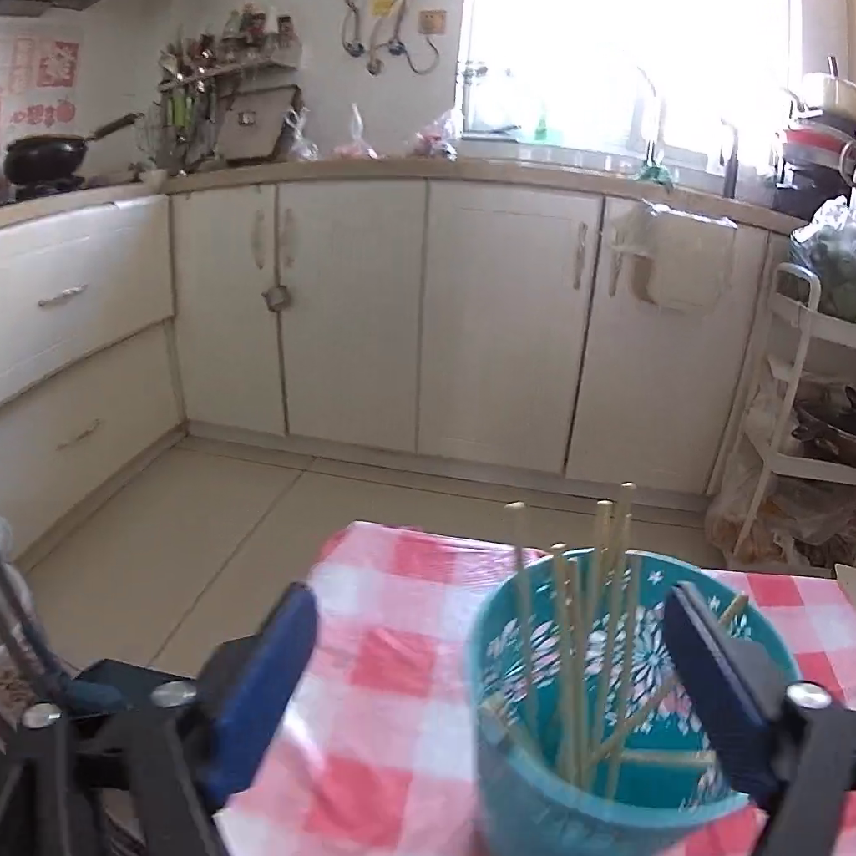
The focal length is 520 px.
Input: Quick check: width of the cream cabinets?
Output: around 362 mm
Input: Of the two, the white rack and the red-and-white checked tablecloth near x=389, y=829, which is closest to the camera?
Output: the red-and-white checked tablecloth
Input: How far from the cream cabinets near x=490, y=328 is the white rack near x=836, y=469?
Output: around 800 mm
